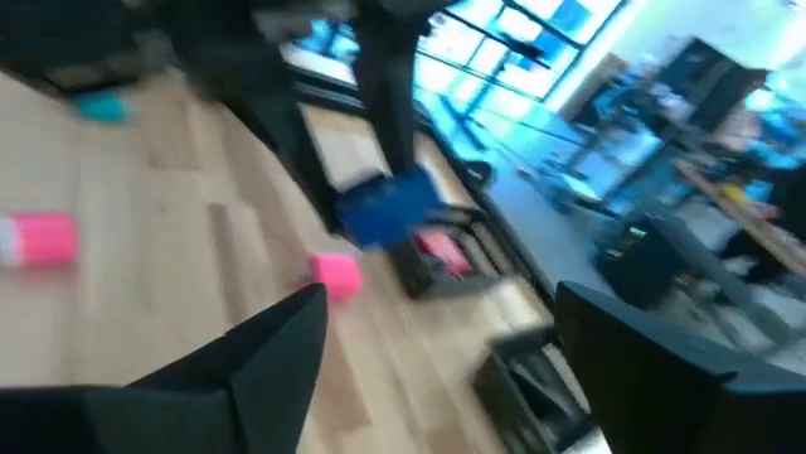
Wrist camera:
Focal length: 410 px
(1) If a depth map placed the red-pink block at 334,266 at the distance where the small blue block at 387,203 really is, would the mapped distance for the red-pink block at 334,266 be too low or too high?
Solution: too low
(2) Pulled directly away from the camera, would the small blue block at 387,203 lead the way ahead of the red-pink block at 334,266?
Solution: no
